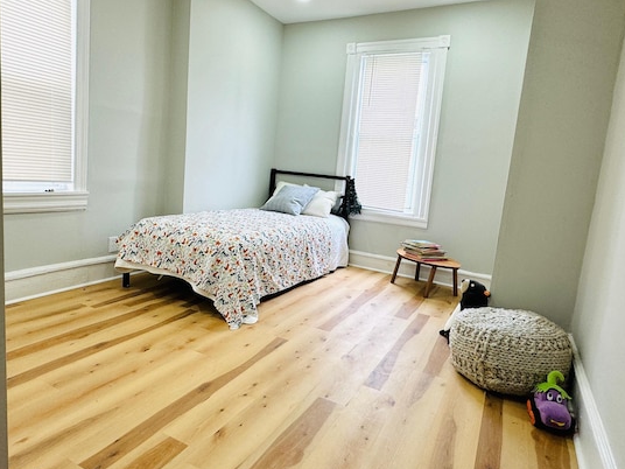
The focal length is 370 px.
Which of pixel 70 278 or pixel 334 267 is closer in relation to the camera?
pixel 70 278

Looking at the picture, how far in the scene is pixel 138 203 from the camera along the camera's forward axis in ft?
11.1

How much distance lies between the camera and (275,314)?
9.03 feet

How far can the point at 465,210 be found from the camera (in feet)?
12.1

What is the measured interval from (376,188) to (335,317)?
6.22 ft

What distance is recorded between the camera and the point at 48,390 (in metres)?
1.69

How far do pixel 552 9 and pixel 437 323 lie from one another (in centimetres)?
211

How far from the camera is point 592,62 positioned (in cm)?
191

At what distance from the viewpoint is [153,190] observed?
3.51 m

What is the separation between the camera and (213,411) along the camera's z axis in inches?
64.4

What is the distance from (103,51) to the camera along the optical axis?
2.88 metres

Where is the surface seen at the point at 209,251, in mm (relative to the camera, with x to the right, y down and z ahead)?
(-716, 114, 2594)

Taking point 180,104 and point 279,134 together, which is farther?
point 279,134

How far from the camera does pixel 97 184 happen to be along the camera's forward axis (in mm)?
3028

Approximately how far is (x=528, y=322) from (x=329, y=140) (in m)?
3.01

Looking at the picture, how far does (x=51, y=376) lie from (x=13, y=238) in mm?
1299

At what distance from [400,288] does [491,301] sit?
1305 mm

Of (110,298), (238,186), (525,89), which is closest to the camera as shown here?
(525,89)

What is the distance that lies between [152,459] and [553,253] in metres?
2.21

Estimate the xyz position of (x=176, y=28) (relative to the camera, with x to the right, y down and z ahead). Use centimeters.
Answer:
(-125, -190, 336)

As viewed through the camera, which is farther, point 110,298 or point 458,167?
point 458,167

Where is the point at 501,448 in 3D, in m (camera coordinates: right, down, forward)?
(0.77, 0.86, 1.50)

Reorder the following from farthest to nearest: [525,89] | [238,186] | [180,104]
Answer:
[238,186] > [180,104] > [525,89]
